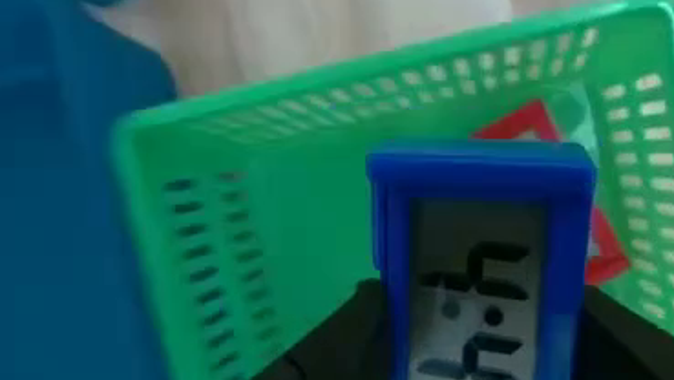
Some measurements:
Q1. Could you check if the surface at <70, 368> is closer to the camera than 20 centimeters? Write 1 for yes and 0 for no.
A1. 0

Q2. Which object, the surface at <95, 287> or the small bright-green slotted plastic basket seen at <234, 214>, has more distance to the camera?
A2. The surface at <95, 287>.

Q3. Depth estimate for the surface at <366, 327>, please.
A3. 8.4 centimeters.

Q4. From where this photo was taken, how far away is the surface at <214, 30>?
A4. 22.5 centimeters.

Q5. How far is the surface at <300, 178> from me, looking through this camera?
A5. 21.9 centimeters.

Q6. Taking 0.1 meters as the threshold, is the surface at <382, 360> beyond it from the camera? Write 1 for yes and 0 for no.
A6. 0

